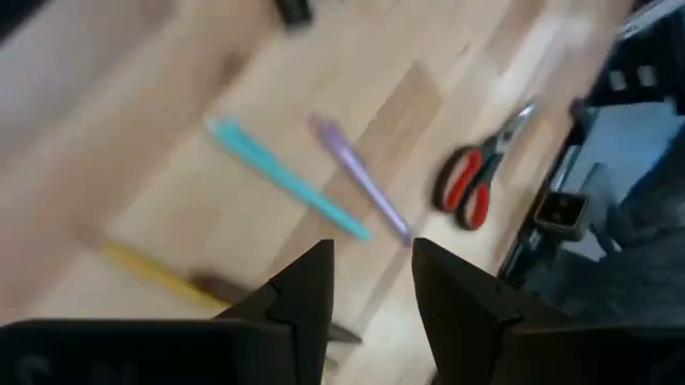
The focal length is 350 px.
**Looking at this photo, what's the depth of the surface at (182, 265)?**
approx. 196 mm

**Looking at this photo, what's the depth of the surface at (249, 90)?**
approx. 207 mm

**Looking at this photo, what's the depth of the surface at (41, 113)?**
approx. 156 mm

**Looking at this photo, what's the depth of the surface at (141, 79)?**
approx. 176 mm

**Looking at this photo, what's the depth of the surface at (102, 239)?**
approx. 174 mm

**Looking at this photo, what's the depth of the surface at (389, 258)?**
approx. 285 mm

